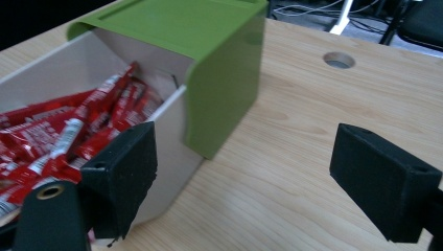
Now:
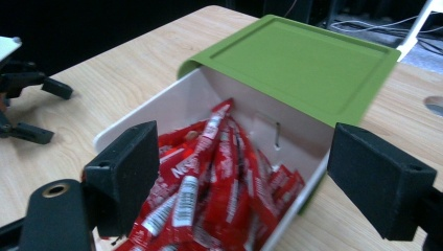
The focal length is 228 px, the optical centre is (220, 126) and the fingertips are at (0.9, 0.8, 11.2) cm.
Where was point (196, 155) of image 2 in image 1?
[85, 104]
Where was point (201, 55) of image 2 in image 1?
[89, 18]
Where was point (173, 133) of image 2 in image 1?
[75, 95]
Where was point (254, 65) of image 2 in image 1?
[140, 22]
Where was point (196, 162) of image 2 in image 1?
[83, 109]
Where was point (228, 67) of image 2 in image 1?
[117, 26]
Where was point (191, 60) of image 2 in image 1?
[79, 21]
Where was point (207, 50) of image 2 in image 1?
[96, 13]
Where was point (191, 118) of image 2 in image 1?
[97, 83]
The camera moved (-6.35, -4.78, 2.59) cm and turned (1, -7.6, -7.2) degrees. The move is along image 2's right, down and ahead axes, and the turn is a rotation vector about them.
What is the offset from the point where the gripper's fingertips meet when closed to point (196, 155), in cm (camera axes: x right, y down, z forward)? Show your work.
In image 1: (85, 104)
Lens distortion: small
With the camera's turn undone = (85, 104) rotated by (-1, 7.6, 7.2) degrees = (126, 95)
Disparity in x = 126 - 196 = -70 px
Pixels from centre = 126 - 220 = -94 px
Depth = (focal length * move right - pixels from centre * move ahead) / disparity = (228 * (-6.35) - (-94) * 2.59) / (-70) = (-1447.8 - (-243.46)) / (-70) = -1204.34 / (-70) = 17.2 cm
Right of the camera = (x - centre x) * depth / focal length = (196 - 220) * 17.2 / 228 = -1.8 cm
Down from the camera = (y - centre y) * depth / focal length = (155 - 126) * 17.2 / 228 = 2.2 cm
From the fingertips = (right, down, depth) - fingertips = (-1.8, 2.2, 17.2) - (0.9, 0.8, 11.2) = (-2.7, 1.4, 6.0) cm
Between the fingers? no
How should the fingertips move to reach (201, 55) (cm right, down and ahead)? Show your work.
In image 1: (89, 18)
Lens distortion: small
With the camera's turn undone = (89, 18) rotated by (-1, 7.6, 7.2) degrees = (140, 16)
Disparity in x = 140 - 201 = -61 px
Pixels from centre = 140 - 220 = -80 px
Depth = (focal length * move right - pixels from centre * move ahead) / disparity = (228 * (-6.35) - (-80) * 2.59) / (-61) = (-1447.8 - (-207.2)) / (-61) = -1240.6 / (-61) = 20.3 cm
Right of the camera = (x - centre x) * depth / focal length = (201 - 220) * 20.3 / 228 = -1.7 cm
Down from the camera = (y - centre y) * depth / focal length = (55 - 126) * 20.3 / 228 = -6.3 cm
From the fingertips = (right, down, depth) - fingertips = (-1.7, -6.3, 20.3) - (0.9, 0.8, 11.2) = (-2.6, -7.1, 9.1) cm
Between the fingers? no
